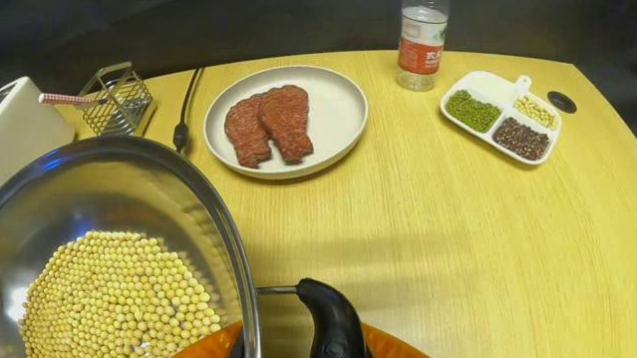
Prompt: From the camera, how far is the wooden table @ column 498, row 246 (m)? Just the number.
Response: 0.279

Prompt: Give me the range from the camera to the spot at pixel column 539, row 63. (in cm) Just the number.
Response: 47.5

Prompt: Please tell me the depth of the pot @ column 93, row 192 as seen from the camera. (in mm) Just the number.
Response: 192

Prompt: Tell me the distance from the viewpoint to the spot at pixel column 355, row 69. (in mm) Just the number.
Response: 485

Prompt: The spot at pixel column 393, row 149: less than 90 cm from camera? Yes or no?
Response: Yes.

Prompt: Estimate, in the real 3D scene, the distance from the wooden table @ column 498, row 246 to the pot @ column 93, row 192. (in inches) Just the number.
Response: 14.3

